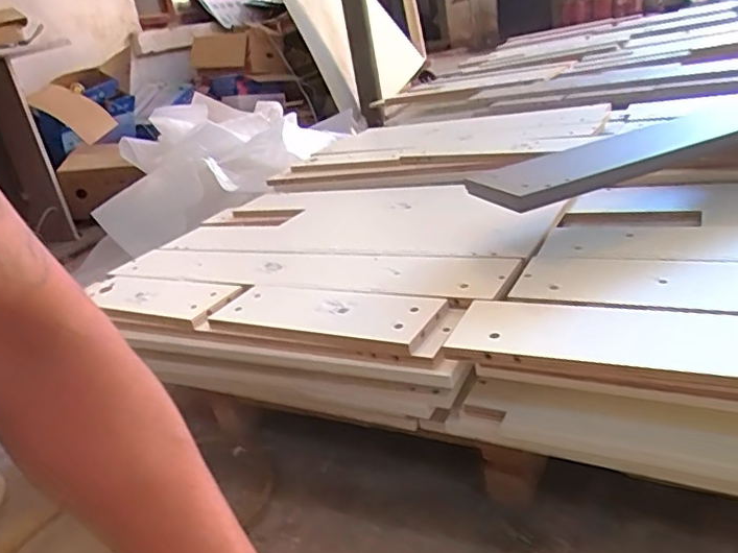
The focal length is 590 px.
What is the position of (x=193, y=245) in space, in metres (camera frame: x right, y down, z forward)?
(-0.360, -0.063, 1.205)

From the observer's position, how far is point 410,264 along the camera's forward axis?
37.57 inches

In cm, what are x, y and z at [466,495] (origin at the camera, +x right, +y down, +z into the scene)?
(14.1, 31.8, 87.1)

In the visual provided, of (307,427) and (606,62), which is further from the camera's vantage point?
(606,62)

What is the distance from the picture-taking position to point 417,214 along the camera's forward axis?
129.8cm

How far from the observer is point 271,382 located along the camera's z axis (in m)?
0.885

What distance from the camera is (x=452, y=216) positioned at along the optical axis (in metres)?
1.229

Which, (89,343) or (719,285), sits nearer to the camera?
(89,343)

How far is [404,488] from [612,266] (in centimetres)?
45.3

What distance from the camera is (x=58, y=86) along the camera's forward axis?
2493mm

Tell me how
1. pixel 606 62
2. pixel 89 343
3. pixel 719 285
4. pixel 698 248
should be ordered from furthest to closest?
pixel 606 62
pixel 698 248
pixel 719 285
pixel 89 343

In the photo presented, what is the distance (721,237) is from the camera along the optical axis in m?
0.809

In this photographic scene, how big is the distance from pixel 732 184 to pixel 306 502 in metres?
0.898

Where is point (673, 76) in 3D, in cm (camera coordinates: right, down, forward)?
(100.2, -65.8, 195.6)

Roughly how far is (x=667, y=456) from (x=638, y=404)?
0.185 ft

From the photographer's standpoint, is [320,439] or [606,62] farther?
[606,62]

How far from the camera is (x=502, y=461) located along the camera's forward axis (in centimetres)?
82.3

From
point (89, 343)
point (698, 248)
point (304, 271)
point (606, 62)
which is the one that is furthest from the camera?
point (606, 62)

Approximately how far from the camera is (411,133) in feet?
5.723

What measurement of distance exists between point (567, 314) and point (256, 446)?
593mm

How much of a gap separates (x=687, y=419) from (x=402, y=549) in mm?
406

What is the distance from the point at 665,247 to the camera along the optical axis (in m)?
0.840

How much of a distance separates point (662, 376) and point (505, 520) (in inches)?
13.48
